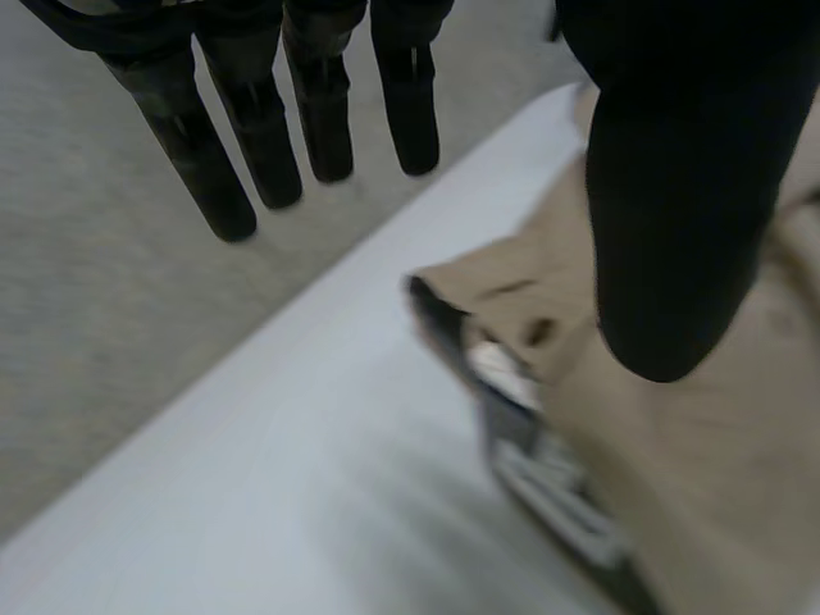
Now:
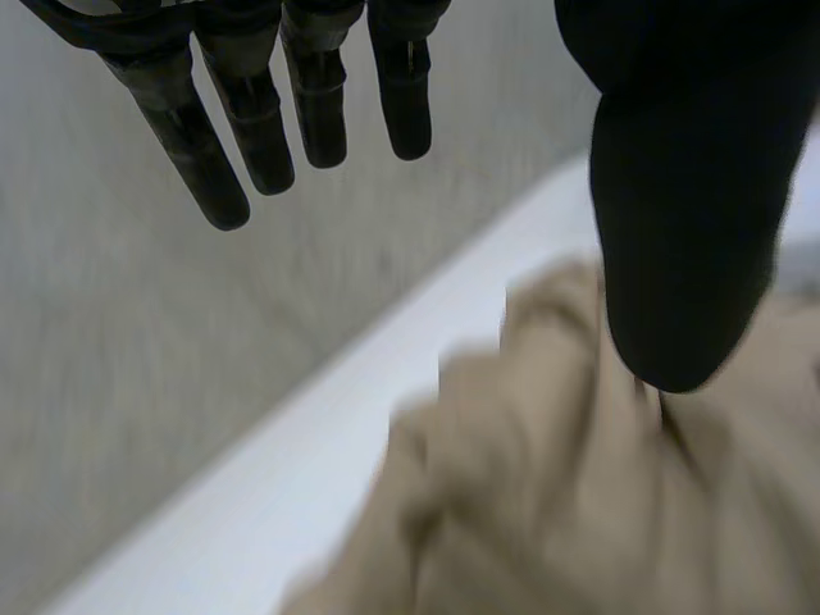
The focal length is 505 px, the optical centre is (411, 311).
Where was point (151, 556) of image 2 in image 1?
[132, 475]
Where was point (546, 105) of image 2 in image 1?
[531, 34]
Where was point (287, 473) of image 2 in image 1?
[264, 396]
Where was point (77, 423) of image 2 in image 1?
[51, 348]
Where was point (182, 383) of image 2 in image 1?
[157, 311]
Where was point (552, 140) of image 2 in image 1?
[536, 72]
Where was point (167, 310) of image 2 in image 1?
[138, 236]
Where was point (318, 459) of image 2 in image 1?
[294, 383]
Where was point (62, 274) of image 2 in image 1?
[25, 196]
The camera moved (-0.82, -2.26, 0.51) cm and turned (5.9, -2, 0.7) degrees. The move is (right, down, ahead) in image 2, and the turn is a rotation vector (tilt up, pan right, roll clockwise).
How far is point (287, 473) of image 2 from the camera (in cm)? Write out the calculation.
Match in image 1: (264, 396)
Lens distortion: small
Corrected for the turn = (264, 396) rotated by (-5.9, 2, -0.7) degrees = (281, 451)
Shift in y = 451 - 473 = -22 px
Pixels from centre = 451 - 311 = 140 px
Depth = (focal length * move down - pixels from centre * move ahead) / shift = (505 * (-2.26) - 140 * 0.51) / (-22) = (-1141.3 - 71.4) / (-22) = -1212.7 / (-22) = 55.1 cm
